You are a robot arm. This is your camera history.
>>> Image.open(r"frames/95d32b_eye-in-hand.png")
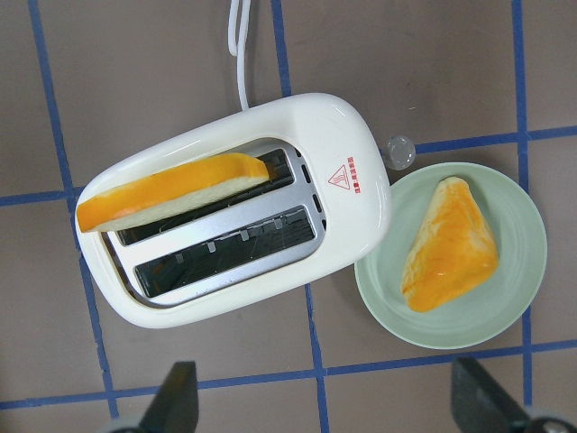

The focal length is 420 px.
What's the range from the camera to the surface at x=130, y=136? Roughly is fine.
440mm.
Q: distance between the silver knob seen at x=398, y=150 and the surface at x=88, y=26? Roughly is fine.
337mm.
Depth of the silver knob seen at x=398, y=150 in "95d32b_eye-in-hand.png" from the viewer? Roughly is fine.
302mm.
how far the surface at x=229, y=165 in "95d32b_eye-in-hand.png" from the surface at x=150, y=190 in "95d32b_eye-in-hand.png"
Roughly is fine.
43mm.
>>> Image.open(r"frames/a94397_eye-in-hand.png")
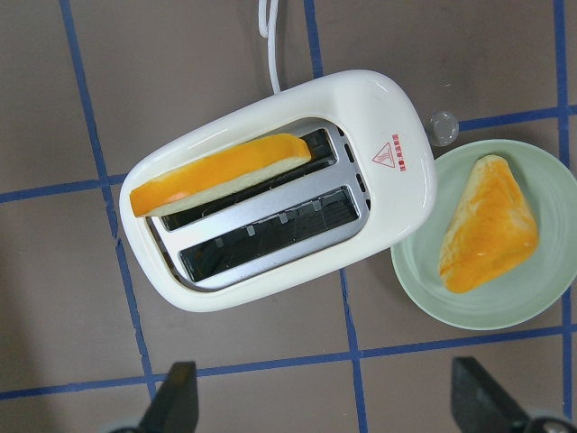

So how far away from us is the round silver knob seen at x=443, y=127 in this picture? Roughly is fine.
295mm.
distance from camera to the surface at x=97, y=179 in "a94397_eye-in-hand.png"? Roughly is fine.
456mm.
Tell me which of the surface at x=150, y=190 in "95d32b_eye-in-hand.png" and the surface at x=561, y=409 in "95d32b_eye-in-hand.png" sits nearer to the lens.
The surface at x=150, y=190 in "95d32b_eye-in-hand.png".
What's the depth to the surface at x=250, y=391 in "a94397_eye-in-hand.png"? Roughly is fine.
501mm.
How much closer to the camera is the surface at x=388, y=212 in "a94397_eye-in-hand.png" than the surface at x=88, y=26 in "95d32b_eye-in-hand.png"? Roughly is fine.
134mm.
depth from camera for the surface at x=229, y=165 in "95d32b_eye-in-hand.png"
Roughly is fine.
222mm.
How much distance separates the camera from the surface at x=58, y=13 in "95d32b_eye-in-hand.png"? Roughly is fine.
418mm.
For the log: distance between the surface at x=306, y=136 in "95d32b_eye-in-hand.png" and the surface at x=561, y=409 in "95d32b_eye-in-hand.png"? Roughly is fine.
466mm.
